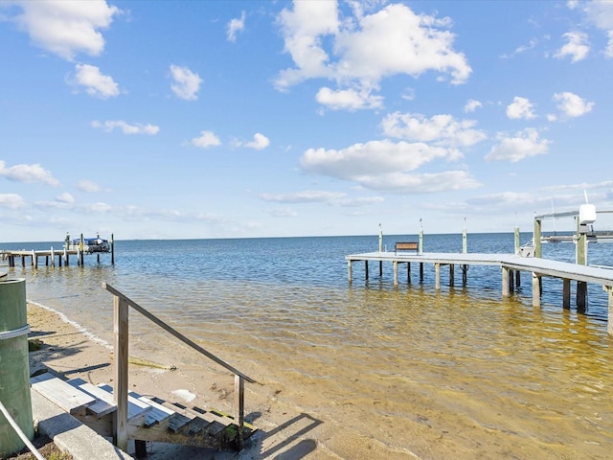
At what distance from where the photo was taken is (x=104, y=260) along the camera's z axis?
57344 mm

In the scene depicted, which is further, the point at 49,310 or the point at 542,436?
the point at 49,310

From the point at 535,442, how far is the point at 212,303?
47.1 ft

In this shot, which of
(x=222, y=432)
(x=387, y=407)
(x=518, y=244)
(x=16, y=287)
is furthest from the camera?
(x=518, y=244)

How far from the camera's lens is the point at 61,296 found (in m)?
20.7

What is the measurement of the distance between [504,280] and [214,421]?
17.7m

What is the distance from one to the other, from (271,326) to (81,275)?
88.4ft

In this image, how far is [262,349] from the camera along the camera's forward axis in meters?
10.5

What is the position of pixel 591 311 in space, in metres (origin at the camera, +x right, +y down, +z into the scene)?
(11.69, 3.36, 15.54)

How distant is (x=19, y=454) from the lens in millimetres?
2971

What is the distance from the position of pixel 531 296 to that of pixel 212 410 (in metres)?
18.6

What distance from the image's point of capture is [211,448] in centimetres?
506

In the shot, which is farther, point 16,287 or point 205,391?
point 205,391

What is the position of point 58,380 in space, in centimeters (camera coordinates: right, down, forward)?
(-281, 171, 430)

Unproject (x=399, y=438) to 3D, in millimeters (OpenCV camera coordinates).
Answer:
(1455, 3245, 5898)

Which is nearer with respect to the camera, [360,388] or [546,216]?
[360,388]

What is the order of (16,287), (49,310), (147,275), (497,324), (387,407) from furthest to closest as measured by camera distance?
1. (147,275)
2. (49,310)
3. (497,324)
4. (387,407)
5. (16,287)

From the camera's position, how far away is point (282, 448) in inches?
217

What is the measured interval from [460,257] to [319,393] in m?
16.4

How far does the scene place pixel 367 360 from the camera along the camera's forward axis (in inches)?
377

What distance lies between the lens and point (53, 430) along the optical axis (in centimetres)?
326

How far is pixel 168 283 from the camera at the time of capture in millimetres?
26188

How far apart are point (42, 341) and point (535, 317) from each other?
55.1 feet
